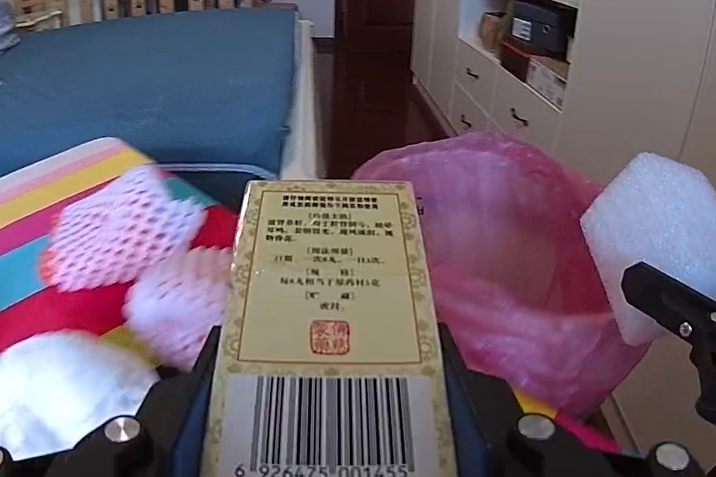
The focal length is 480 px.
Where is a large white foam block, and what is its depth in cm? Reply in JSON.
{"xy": [662, 216], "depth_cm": 16.4}
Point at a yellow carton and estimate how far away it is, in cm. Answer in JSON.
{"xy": [330, 436], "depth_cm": 8.7}
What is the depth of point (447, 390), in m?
0.095
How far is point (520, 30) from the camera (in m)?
1.370
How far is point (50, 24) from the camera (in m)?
2.694
